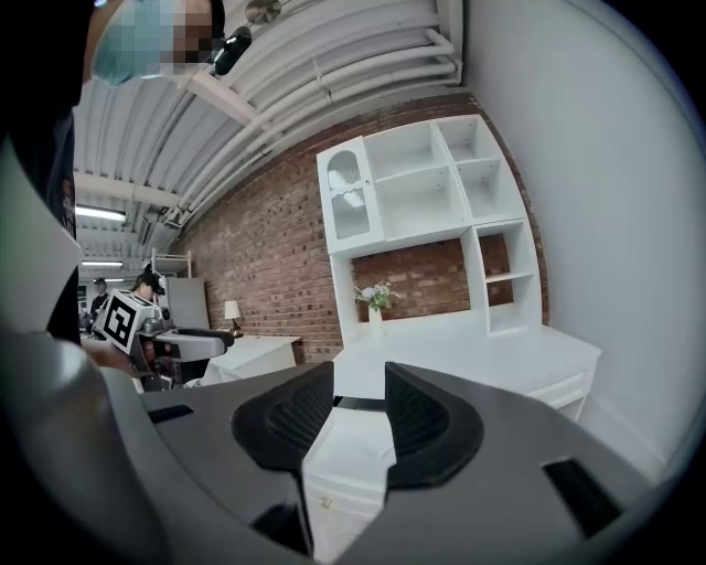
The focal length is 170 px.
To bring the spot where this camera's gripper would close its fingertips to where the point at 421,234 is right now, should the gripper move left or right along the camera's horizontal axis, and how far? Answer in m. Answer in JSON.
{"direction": "right", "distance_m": 0.323}

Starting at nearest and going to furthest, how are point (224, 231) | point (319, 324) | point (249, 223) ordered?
point (319, 324) < point (249, 223) < point (224, 231)

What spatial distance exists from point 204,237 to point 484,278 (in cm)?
317.3

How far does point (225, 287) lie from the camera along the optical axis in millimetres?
1723

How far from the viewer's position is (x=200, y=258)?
6.599 feet

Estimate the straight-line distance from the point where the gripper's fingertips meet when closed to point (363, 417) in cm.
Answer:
60.0

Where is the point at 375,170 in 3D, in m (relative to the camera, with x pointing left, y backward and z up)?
(-0.136, -0.943, 0.684)

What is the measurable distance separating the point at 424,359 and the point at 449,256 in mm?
661

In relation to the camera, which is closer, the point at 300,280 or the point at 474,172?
the point at 474,172

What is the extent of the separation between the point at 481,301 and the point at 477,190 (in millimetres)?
690

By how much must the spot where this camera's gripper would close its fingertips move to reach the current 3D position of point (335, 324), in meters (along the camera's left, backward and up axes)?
(0.130, -1.122, -0.294)

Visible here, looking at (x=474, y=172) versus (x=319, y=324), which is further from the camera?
(x=319, y=324)

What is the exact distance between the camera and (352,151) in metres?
0.820

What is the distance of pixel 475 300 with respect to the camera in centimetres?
75.7

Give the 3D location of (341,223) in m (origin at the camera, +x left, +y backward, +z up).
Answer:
(0.066, -0.847, 0.290)

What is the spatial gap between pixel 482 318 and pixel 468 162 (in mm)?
774

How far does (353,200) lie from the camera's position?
2.703 ft

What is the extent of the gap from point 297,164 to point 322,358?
5.725 ft

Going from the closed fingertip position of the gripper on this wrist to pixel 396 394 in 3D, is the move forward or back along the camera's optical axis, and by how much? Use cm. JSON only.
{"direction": "back", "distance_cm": 2.6}

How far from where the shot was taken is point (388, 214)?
3.299 ft

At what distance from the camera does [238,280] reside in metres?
1.621

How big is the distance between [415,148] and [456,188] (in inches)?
18.91

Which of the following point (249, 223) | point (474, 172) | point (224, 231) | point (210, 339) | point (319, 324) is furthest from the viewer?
point (224, 231)

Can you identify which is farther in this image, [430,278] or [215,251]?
[215,251]

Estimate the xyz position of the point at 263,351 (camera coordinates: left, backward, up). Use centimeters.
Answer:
(63.5, -103.0, -50.7)

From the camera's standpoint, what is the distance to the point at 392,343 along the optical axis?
2.697ft

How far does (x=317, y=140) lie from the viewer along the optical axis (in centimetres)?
129.4
